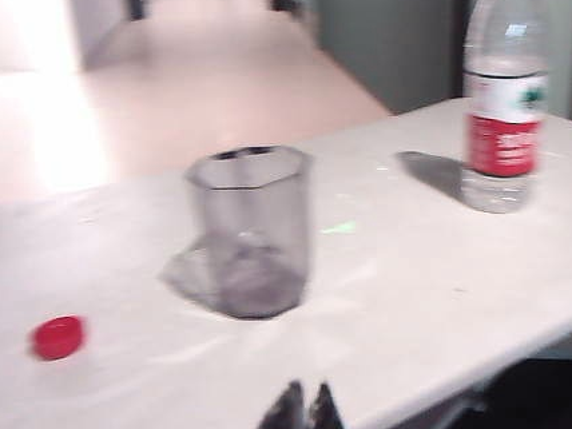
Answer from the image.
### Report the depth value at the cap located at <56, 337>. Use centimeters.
Approximately 39.8 cm.

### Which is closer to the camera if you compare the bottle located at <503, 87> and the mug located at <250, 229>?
The mug.

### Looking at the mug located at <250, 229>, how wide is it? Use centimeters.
Approximately 7.2 cm.

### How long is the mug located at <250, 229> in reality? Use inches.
Approximately 4.8 in.

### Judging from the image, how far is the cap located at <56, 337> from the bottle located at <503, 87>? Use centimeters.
Approximately 38.1 cm.

